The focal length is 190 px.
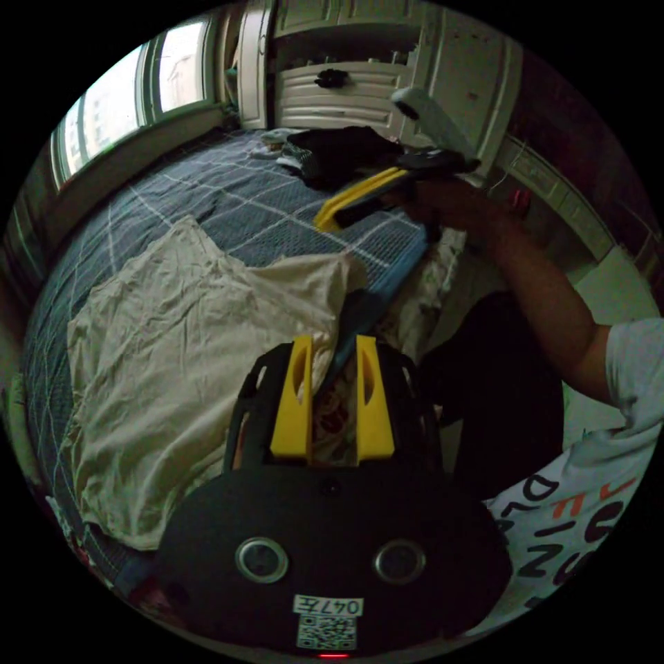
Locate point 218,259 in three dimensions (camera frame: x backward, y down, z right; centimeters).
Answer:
(-35.4, -16.8, -25.2)

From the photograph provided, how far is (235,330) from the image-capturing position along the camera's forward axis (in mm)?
287

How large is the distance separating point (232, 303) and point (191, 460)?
250 millimetres

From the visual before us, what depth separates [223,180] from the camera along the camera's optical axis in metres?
0.590

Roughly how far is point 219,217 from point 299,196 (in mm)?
258

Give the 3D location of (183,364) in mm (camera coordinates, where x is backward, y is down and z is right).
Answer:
(-251, 41, -240)

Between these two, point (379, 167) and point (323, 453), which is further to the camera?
point (379, 167)

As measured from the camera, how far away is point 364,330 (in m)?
0.308

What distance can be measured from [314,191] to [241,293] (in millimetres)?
474

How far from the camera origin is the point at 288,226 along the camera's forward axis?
439mm

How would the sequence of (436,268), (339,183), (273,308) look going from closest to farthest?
(273,308)
(436,268)
(339,183)

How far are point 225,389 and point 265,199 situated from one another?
581mm

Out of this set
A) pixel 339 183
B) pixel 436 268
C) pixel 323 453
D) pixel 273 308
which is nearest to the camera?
pixel 323 453

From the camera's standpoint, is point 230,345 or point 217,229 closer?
point 230,345

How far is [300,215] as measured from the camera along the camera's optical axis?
0.465m

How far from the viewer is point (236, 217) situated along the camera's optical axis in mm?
456

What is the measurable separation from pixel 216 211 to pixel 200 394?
22.54 inches

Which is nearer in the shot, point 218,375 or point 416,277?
point 218,375

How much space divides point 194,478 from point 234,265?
363 mm

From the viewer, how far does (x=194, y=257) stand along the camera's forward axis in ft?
1.178

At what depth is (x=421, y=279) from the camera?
40.0 cm

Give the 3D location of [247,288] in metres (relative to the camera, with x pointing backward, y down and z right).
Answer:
(-0.321, -0.088, -0.156)

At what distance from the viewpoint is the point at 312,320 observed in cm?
29.1
